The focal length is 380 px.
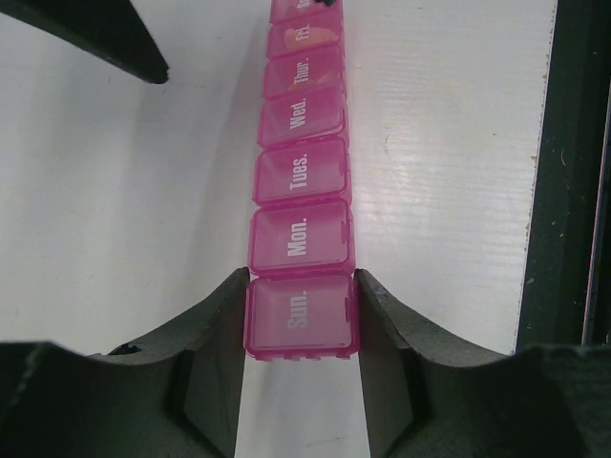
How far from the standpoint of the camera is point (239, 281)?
0.419 feet

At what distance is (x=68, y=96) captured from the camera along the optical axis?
25.2 cm

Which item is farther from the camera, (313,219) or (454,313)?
(454,313)

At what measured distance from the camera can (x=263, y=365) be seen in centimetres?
21.0

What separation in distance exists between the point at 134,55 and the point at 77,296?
160mm

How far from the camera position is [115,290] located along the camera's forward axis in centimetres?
23.2

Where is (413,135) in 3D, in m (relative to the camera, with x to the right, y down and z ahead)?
(0.059, -0.055, 0.207)

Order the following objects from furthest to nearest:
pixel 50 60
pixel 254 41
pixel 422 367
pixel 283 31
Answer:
pixel 50 60 > pixel 254 41 > pixel 283 31 > pixel 422 367

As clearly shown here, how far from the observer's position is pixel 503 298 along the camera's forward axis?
191 millimetres

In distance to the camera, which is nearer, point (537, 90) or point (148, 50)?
point (148, 50)

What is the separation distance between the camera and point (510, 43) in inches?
7.97

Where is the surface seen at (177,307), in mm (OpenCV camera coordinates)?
(-78, 43, 223)

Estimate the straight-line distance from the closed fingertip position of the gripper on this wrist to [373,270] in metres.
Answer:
0.067

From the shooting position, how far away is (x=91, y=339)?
0.760 feet

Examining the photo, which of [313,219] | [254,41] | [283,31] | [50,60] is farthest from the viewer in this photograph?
[50,60]

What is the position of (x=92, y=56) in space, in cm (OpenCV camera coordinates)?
(-14.7, -12.1, 25.2)

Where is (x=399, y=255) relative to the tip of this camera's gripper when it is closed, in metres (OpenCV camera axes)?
(0.051, -0.006, 0.053)

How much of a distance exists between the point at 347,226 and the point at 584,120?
0.512 feet

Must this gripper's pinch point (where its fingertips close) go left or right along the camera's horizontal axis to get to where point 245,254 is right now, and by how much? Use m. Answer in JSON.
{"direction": "left", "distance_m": 0.034}

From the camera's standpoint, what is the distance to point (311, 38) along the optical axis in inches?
7.04

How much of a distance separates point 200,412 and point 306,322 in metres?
0.051

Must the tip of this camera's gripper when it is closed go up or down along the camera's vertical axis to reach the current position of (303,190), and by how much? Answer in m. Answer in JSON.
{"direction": "up", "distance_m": 0.034}

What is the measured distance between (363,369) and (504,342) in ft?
0.342

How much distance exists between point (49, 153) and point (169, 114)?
0.091m

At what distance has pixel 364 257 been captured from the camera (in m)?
0.206

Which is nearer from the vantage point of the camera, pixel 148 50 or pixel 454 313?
pixel 148 50
